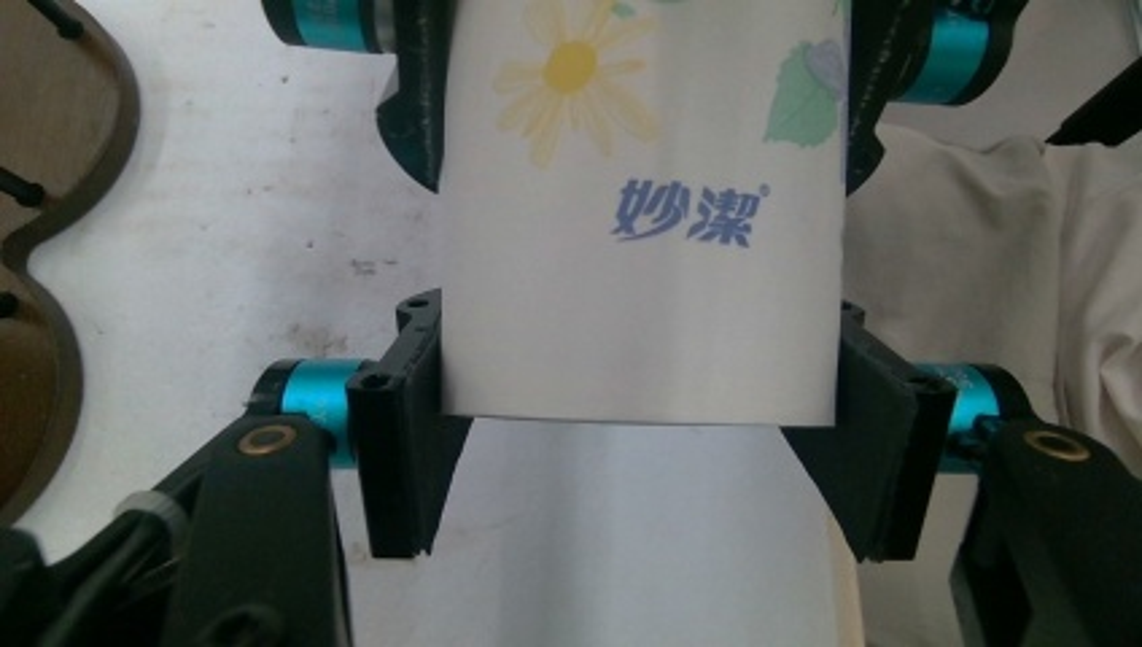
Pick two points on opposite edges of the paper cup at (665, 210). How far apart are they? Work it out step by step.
Actual size ≈ 4.5 cm
Edges: (442, 207), (841, 213)
Apparent size = √((841 - 442)² + (213 - 207)²) = 399 px
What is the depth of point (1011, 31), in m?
0.09
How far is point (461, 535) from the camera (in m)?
0.19
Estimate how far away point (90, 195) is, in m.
0.20
